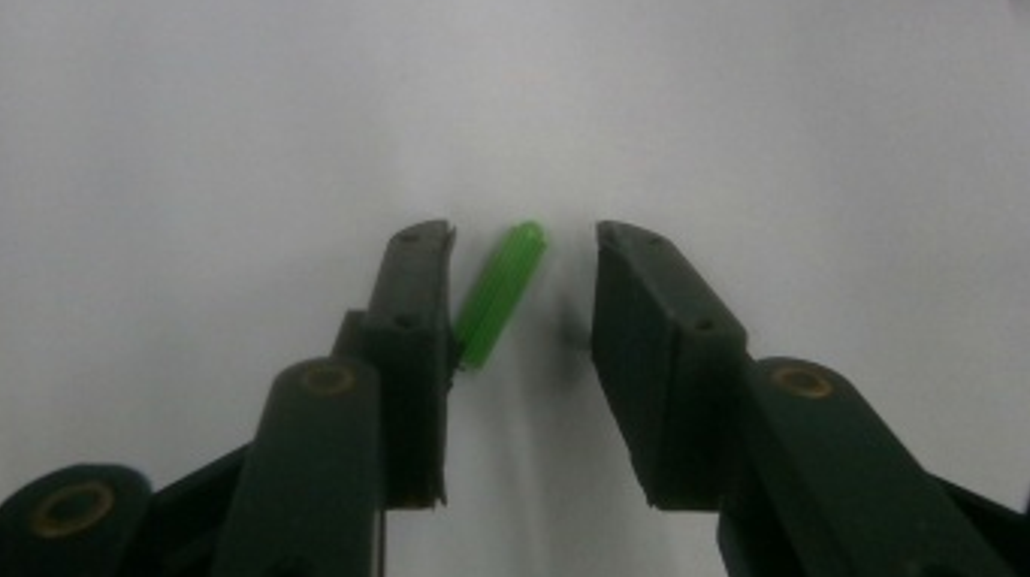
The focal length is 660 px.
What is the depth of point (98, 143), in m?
0.114
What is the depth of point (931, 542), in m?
0.047
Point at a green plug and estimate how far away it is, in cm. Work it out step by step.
Pixel: (493, 297)
Endpoints: (459, 361), (535, 223)
Size in pixels = √((535 − 459)² + (361 − 223)²) = 158 px
Actual size ≈ 2.6 cm
Distance = focal length × actual size / size in pixels = 660 × 2.6 / 158 = 10.9 cm
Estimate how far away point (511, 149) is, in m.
0.113
